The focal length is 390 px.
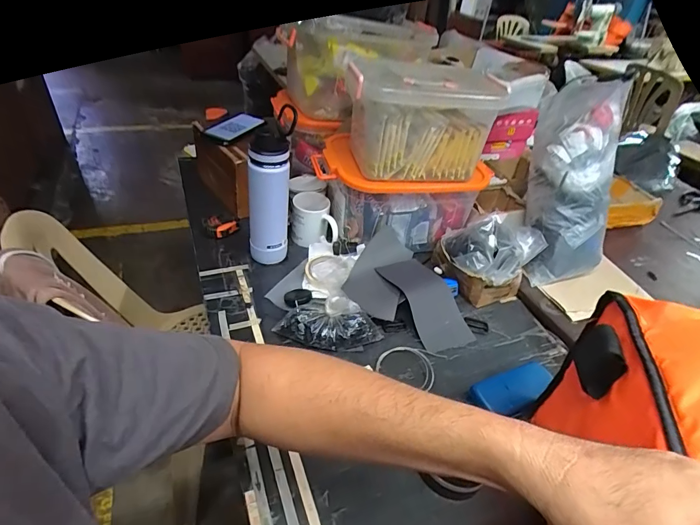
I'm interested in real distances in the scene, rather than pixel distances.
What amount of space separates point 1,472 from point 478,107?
2.430ft

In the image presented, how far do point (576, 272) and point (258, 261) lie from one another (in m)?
0.669

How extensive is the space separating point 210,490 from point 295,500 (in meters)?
0.819

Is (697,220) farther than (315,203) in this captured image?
Yes

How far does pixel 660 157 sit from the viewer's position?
1243 millimetres

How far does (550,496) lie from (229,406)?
0.229 meters

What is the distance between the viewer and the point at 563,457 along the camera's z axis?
9.03 inches

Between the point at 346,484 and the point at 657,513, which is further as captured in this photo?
the point at 346,484

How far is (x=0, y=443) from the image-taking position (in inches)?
7.34

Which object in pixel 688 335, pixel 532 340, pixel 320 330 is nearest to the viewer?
pixel 688 335

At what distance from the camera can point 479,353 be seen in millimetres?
703

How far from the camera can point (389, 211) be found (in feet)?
2.588

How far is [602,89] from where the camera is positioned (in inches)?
29.88

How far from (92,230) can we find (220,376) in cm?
226.8

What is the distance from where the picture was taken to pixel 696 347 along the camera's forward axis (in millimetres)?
338

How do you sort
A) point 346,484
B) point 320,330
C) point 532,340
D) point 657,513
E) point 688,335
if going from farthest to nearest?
point 532,340
point 320,330
point 346,484
point 688,335
point 657,513

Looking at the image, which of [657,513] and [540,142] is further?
[540,142]

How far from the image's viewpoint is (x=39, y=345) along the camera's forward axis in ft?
0.701

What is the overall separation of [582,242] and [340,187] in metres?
0.508

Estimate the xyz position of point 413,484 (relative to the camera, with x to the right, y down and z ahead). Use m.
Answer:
(0.083, 0.290, 0.514)

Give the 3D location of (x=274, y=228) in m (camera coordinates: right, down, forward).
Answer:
(-0.145, -0.066, 0.756)

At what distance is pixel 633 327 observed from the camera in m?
0.381

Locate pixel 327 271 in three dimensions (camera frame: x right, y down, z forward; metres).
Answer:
(-0.045, 0.017, 0.776)
